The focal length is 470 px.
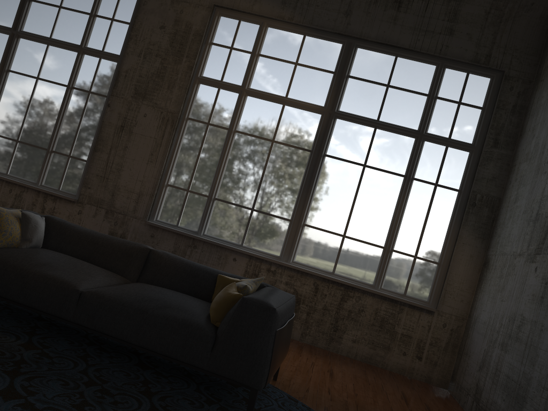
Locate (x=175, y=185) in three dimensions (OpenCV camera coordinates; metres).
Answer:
(-1.46, -0.52, 7.02)

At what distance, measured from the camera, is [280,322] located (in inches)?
134

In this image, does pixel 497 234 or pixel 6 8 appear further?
pixel 6 8

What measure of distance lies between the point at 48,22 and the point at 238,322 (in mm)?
6609

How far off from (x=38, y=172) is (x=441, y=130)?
19.7 ft

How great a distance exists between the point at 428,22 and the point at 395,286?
12.2 ft

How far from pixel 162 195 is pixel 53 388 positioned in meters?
4.35

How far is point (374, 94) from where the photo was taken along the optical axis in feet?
22.1

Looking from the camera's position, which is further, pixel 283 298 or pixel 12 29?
pixel 12 29

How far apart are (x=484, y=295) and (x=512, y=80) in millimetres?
2944

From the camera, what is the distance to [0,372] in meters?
2.90

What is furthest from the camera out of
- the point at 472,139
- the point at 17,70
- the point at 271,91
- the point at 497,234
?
the point at 17,70

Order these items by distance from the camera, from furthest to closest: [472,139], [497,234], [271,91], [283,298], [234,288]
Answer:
[271,91] → [472,139] → [497,234] → [283,298] → [234,288]

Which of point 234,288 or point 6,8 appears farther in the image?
point 6,8

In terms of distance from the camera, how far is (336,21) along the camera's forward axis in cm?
681

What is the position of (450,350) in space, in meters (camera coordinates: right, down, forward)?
(2.34, 1.72, 6.28)

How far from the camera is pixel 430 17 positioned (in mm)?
6641

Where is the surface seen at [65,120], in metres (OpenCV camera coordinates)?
(-3.23, -1.55, 7.33)

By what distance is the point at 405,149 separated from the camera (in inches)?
261

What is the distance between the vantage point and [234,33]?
7.07 m

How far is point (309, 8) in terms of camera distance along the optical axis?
22.6 ft

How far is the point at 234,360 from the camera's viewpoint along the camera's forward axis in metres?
3.21

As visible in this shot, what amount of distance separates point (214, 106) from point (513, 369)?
5092mm
